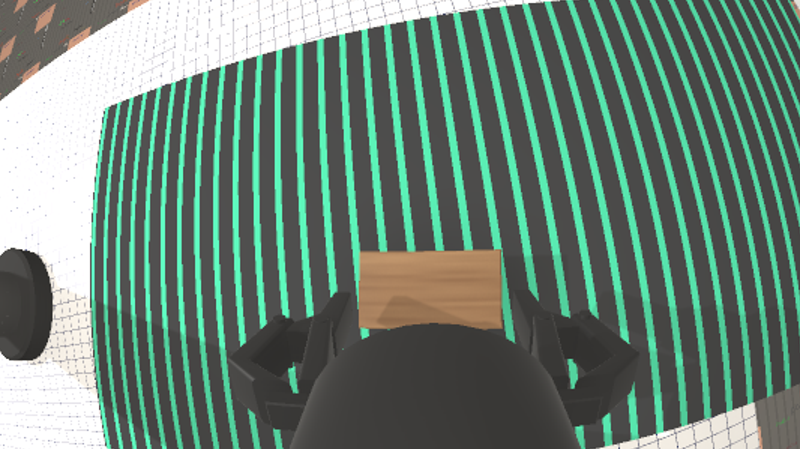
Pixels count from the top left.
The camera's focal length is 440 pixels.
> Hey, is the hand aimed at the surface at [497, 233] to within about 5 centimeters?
yes
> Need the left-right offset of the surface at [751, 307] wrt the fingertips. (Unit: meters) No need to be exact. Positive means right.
0.17
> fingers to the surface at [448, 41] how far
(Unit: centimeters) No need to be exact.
15
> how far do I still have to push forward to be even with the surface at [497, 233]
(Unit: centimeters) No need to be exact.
5
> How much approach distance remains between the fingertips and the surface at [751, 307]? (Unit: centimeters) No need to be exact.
1
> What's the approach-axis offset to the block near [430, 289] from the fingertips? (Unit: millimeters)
12
